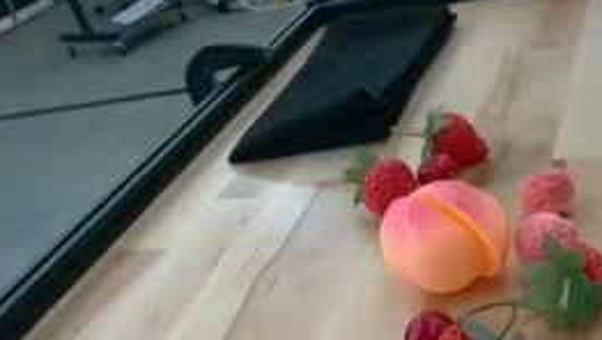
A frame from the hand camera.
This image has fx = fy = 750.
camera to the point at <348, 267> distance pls 39.2 centimetres.
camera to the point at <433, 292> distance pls 34.9 centimetres.
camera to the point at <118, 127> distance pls 323.7 centimetres.
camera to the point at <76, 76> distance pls 404.4 centimetres.
